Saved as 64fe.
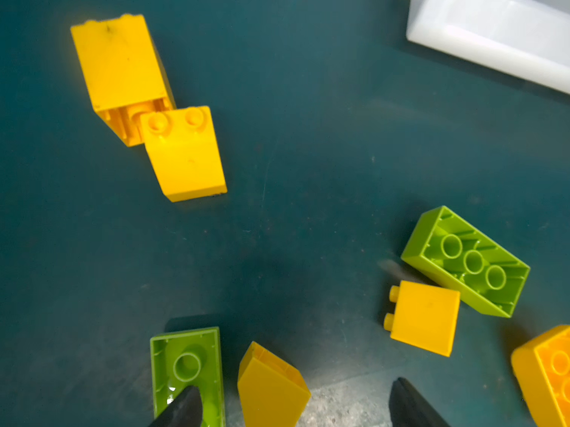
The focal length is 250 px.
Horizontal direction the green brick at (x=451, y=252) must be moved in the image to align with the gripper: left.
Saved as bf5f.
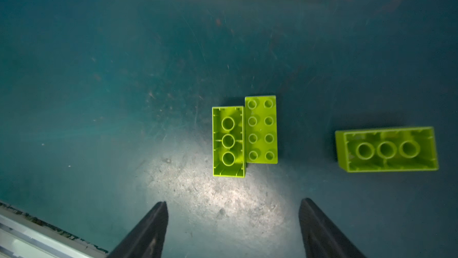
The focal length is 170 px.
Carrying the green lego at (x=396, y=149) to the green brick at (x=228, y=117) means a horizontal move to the left in the frame.
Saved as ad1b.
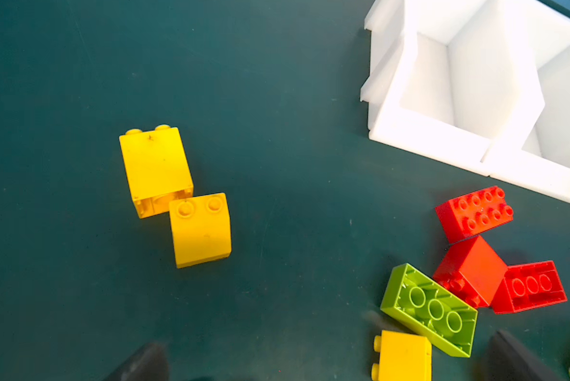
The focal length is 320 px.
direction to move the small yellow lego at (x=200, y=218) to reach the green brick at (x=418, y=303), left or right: right
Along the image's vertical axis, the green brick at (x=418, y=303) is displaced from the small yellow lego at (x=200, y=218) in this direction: down.
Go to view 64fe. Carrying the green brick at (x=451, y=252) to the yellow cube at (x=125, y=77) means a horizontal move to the left in the frame.
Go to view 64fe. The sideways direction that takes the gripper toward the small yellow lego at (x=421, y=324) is right.
